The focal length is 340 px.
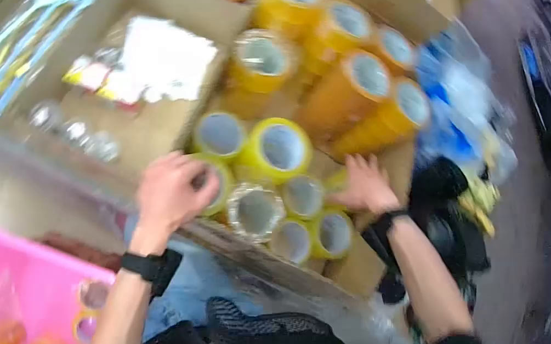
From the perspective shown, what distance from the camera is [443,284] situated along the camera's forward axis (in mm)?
356

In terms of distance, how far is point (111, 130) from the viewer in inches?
23.61

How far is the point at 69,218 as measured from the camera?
3.501 feet

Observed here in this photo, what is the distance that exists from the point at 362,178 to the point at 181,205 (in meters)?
0.284

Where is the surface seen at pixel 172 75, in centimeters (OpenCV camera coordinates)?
(-20.5, -20.6, 66.6)

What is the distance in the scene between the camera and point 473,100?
1.890 ft

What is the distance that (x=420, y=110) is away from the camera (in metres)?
0.552

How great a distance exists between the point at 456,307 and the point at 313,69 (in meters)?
0.457

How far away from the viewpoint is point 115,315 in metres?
0.333

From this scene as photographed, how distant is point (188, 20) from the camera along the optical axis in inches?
26.29

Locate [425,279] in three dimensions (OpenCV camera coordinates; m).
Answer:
(0.187, 0.117, 0.363)

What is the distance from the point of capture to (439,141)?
1.943ft

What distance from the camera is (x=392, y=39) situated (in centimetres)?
55.2

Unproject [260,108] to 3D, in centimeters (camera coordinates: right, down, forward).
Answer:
(-2.7, -12.8, 68.2)

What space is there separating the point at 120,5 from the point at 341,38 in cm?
46.0
